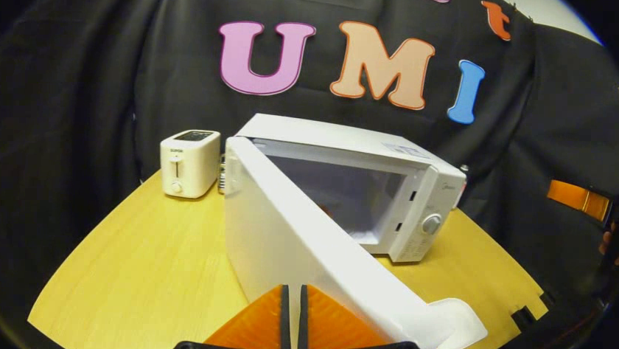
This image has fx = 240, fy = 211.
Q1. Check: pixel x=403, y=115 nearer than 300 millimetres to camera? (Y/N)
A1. N

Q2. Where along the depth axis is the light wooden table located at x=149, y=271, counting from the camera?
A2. It's roughly 295 millimetres from the lens.

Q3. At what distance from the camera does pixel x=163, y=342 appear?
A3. 182 millimetres.

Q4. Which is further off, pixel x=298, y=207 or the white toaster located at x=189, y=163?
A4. Looks like the white toaster located at x=189, y=163.

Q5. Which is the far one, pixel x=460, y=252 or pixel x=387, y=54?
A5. Looks like pixel x=387, y=54.

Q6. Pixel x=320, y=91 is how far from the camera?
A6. That's 696 millimetres.

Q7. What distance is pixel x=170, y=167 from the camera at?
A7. 503 millimetres.

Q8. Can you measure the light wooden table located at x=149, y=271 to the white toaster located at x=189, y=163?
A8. Roughly 305 millimetres in a straight line.

